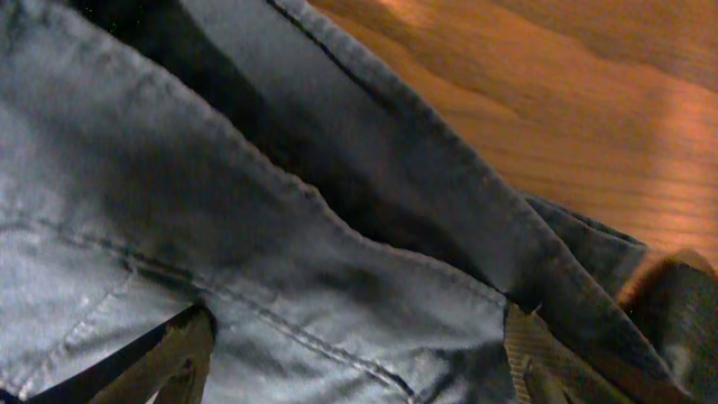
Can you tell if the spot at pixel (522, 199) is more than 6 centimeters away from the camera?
yes

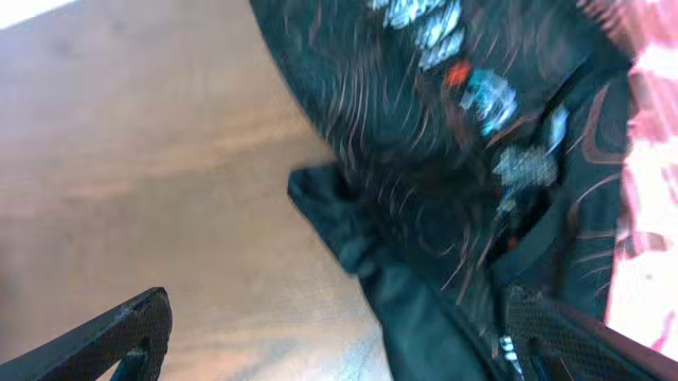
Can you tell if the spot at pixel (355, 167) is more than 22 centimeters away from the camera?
yes

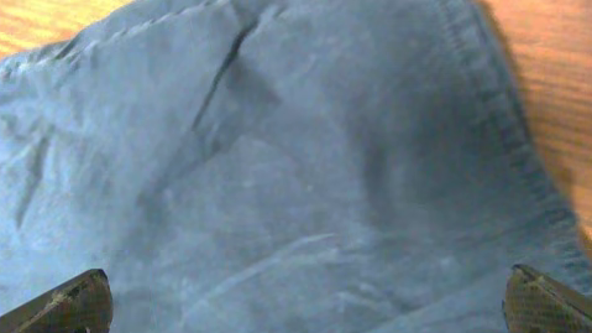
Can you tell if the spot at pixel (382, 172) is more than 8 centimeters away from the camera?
yes

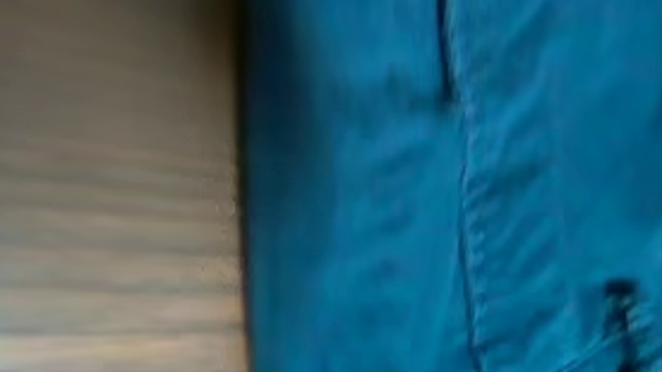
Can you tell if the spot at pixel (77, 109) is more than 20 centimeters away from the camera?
no

